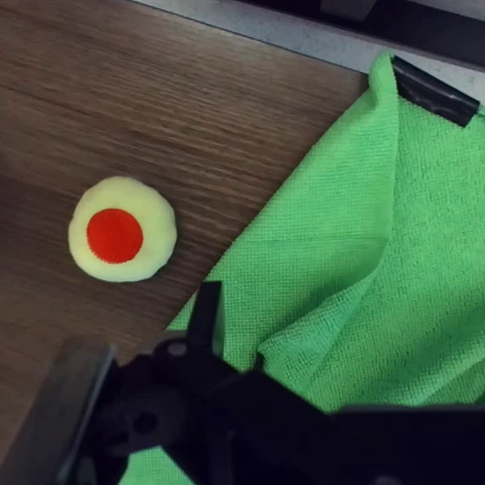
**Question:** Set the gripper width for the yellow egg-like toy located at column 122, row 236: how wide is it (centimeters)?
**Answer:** The real width of the yellow egg-like toy located at column 122, row 236 is roughly 5.3 centimeters.

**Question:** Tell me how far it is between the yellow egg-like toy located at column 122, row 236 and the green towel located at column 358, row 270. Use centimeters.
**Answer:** The Euclidean distance from the yellow egg-like toy located at column 122, row 236 to the green towel located at column 358, row 270 measures 12.5 centimeters.

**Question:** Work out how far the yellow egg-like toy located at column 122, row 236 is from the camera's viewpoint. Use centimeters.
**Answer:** Measured from the camera, the yellow egg-like toy located at column 122, row 236 is 25.0 centimeters away.

